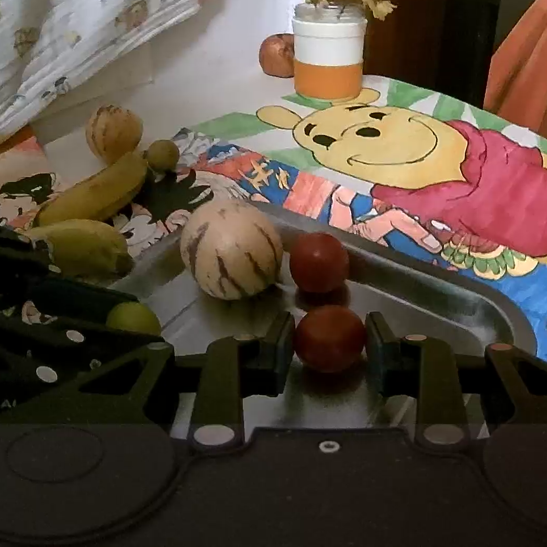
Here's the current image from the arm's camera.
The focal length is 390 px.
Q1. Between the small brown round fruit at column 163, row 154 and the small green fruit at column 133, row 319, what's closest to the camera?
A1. the small green fruit

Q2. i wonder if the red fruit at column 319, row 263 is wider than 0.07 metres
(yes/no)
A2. no

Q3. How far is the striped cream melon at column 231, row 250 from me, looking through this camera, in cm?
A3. 17 centimetres

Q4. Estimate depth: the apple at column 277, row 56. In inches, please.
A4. 18 inches

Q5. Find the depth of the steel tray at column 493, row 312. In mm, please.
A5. 168 millimetres

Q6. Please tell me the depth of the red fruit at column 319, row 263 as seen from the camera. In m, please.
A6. 0.18 metres

